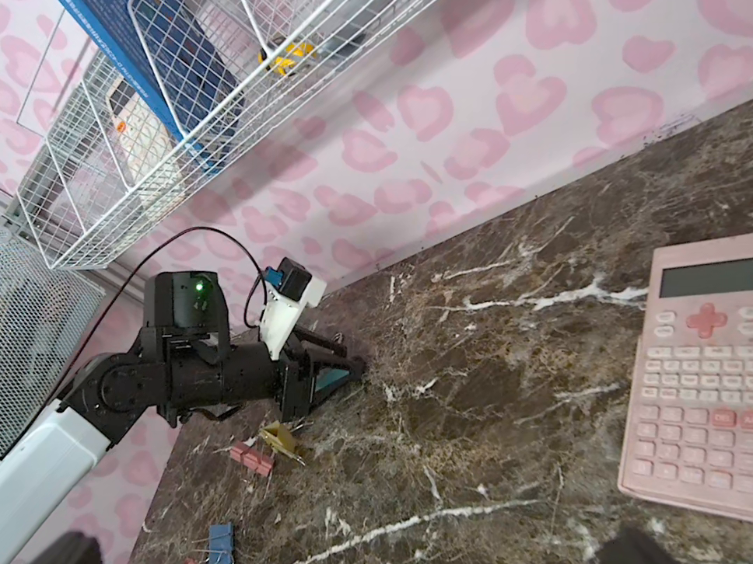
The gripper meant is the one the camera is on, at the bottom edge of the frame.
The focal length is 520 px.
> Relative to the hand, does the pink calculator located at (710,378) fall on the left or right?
right
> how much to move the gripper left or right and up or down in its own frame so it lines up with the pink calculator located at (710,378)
right 0.212m; down 0.103m
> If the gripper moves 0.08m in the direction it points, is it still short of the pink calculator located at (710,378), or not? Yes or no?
yes
